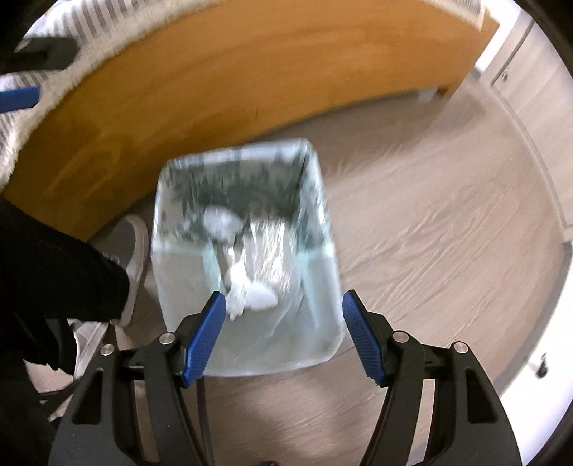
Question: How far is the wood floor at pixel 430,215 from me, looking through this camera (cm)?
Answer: 41 centimeters.

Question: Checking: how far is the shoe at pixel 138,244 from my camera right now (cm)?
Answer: 41 centimeters.

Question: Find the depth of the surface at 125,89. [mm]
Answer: 170 millimeters.

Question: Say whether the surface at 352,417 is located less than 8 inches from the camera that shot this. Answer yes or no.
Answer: No.

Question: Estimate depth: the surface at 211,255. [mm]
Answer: 361 millimeters.

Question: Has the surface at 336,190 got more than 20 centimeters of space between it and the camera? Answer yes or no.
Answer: Yes.

